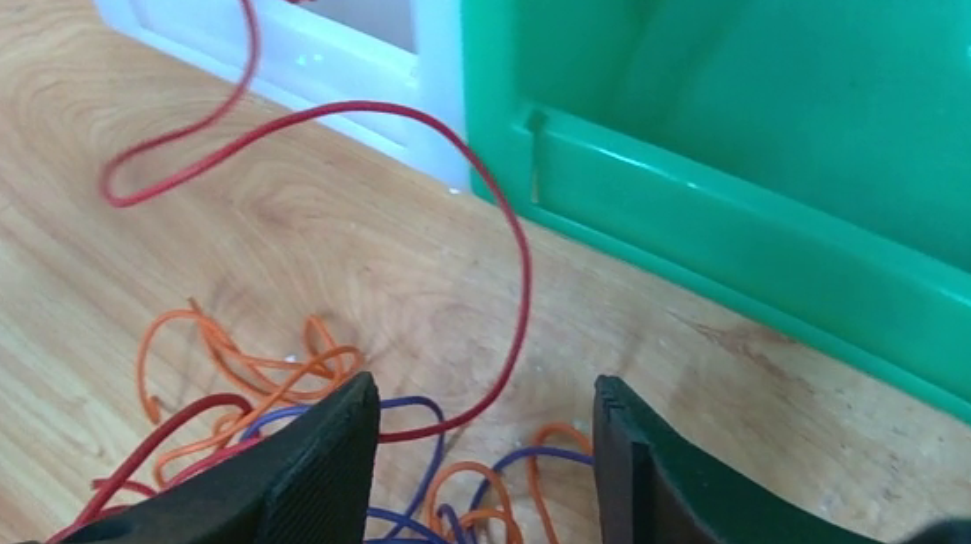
Moving the green bin at <880, 99> away from the photo's centre by pushing: which side is the pusher on, right or left?
=> left
I want a half-size crop that excludes the part of the green bin at <880, 99>. Which half do I discard, left or right?
=> right
